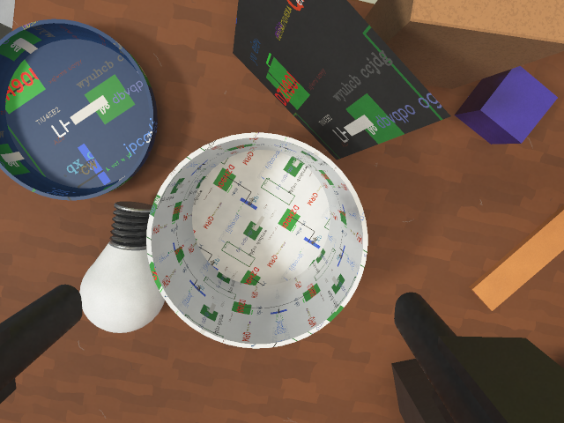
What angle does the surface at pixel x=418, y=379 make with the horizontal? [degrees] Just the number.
90

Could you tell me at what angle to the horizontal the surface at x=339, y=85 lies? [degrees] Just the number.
79

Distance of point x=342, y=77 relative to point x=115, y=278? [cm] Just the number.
17

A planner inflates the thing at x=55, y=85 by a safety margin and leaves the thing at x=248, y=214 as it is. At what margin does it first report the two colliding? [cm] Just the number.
3

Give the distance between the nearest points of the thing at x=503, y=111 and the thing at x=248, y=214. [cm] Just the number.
10

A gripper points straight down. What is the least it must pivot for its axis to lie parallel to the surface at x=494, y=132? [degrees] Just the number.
0

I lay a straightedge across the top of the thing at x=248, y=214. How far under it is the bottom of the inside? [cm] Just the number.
7

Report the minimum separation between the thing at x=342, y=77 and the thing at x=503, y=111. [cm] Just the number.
6

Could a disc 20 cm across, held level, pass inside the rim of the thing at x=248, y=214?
No.

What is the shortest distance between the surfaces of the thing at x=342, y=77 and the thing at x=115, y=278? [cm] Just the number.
11

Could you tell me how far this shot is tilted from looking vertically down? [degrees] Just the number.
9

